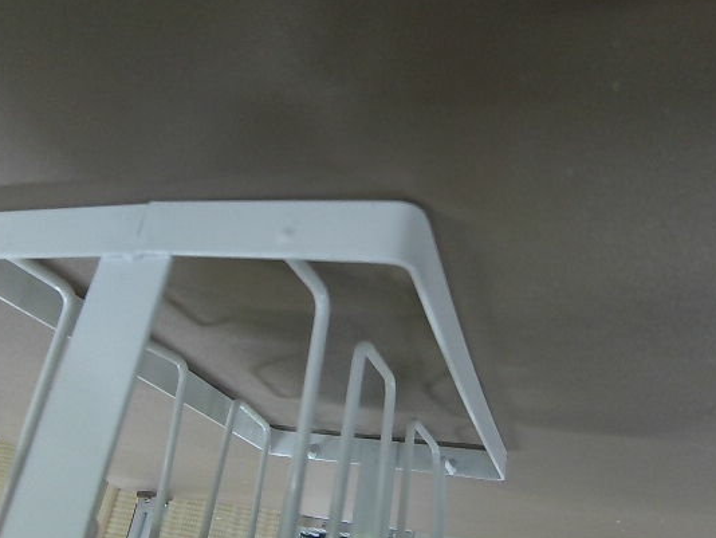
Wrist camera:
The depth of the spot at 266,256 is 0.13m.
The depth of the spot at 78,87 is 0.11m.
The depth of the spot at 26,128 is 0.13m.
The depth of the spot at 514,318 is 0.17m.
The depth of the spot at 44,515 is 0.12m.
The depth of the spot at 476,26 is 0.09m.
